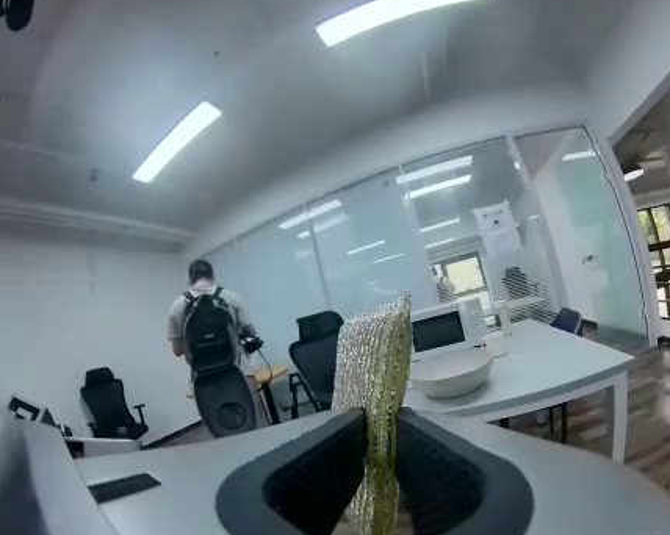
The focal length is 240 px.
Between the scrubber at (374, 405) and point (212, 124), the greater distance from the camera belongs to point (212, 124).
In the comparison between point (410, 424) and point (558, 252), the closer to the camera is point (410, 424).
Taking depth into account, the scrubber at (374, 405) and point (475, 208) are 2.3 m apart.
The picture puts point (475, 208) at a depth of 1.9 m.
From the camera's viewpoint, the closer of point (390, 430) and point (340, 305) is point (390, 430).
